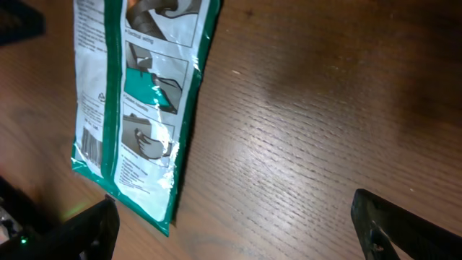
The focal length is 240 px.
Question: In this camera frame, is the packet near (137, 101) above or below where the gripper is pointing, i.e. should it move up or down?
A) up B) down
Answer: A) up

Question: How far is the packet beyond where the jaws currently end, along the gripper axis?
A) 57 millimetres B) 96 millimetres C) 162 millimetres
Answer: B) 96 millimetres

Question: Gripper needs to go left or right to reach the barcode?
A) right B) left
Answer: B) left

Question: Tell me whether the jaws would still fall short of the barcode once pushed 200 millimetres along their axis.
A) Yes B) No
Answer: B) No

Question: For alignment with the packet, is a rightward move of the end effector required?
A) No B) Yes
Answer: A) No

